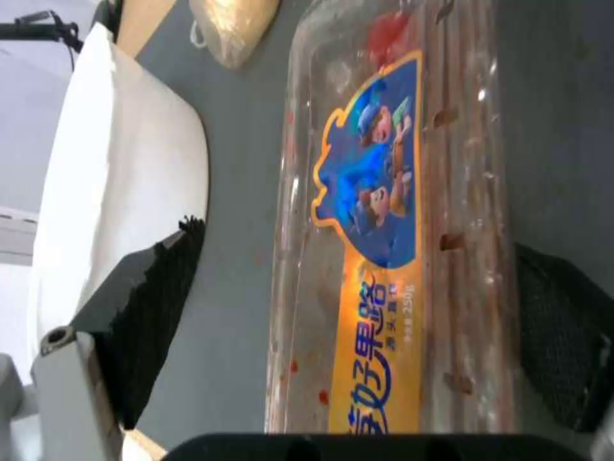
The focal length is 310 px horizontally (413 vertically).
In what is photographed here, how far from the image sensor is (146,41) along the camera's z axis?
1.539ft

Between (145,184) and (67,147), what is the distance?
0.666 ft

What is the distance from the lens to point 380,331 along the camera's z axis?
11.5 centimetres

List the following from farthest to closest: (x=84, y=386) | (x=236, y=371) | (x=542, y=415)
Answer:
(x=236, y=371), (x=542, y=415), (x=84, y=386)

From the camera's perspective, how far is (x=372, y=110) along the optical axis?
0.442ft

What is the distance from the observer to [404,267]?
0.369ft

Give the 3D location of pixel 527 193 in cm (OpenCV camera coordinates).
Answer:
(8.7, -1.2, 12.2)

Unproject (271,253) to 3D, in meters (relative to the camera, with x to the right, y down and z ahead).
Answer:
(-0.026, 0.011, 0.222)

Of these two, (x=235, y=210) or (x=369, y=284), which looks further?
(x=235, y=210)

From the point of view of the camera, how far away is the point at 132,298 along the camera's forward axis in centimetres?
7.9

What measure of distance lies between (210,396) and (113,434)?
0.643 ft

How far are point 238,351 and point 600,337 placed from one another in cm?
20.8

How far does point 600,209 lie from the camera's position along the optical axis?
0.107m

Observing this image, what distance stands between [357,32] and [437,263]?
0.330ft

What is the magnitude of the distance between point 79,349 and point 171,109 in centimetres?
23.7

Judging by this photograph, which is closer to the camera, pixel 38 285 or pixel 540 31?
pixel 540 31

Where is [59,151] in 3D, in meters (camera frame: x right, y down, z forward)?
(-0.279, -0.068, 0.350)

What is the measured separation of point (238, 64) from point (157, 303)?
20.9 cm

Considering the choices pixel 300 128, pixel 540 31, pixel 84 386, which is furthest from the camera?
pixel 300 128

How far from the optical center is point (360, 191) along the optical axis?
0.132 m

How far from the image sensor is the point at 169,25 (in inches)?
16.14

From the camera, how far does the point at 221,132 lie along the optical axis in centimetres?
28.7

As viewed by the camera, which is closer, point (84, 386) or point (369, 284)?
point (84, 386)
